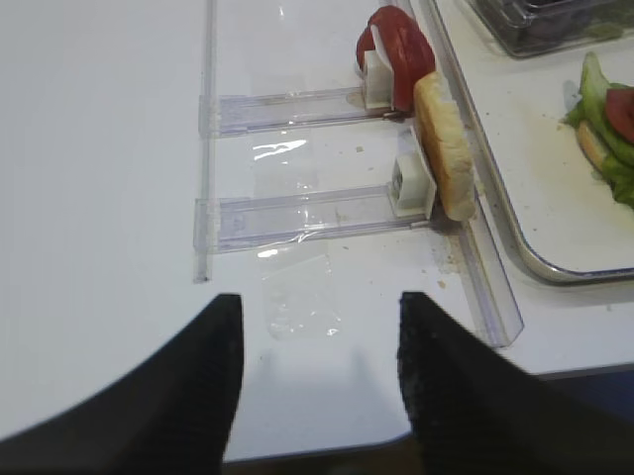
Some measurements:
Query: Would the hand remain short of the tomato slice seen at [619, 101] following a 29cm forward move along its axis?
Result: No
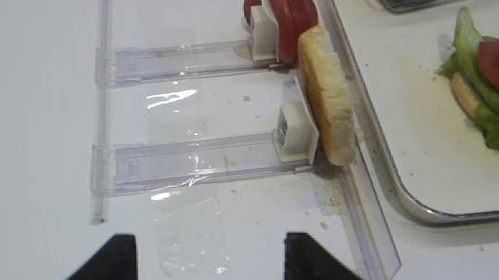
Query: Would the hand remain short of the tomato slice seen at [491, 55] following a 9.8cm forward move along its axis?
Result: Yes
